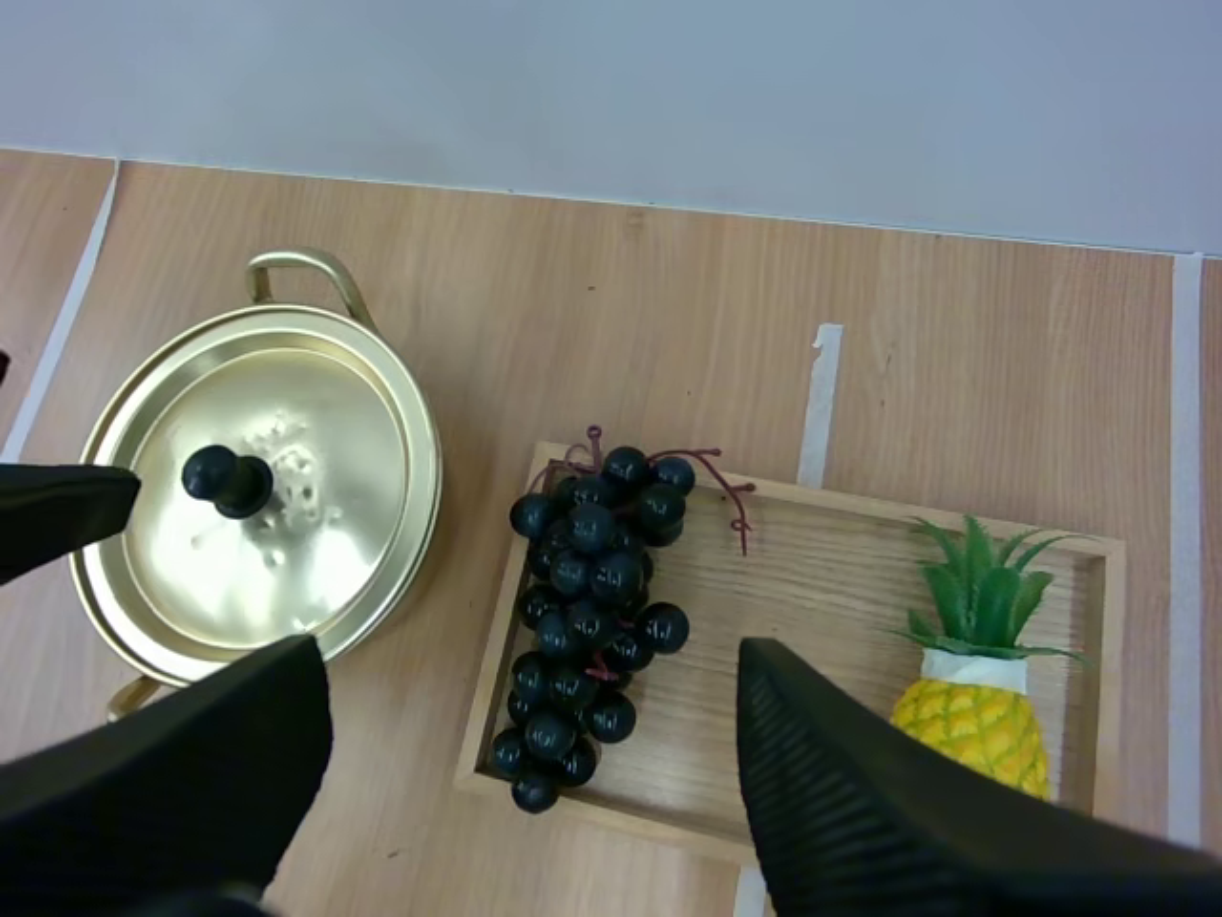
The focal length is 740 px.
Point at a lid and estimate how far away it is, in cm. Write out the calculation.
Pixel: (273, 430)
Endpoints: (106, 639), (400, 361)
Apparent size = √((400 - 106)² + (639 - 361)²) = 405 px
Actual size ≈ 17.1 cm
Depth = focal length · actual size / apparent size = 740 · 17.1 / 405 = 31.2 cm
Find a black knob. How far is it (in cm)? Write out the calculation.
Pixel: (235, 482)
Endpoints: (215, 504), (238, 456)
Apparent size = √((238 - 215)² + (504 - 456)²) = 53 px
Actual size ≈ 2.2 cm
Depth = focal length · actual size / apparent size = 740 · 2.2 / 53 = 30.7 cm
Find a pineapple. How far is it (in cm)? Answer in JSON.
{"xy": [969, 711], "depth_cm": 26.8}
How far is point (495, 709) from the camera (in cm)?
33.9
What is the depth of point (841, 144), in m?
0.337
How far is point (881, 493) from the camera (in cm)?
35.4
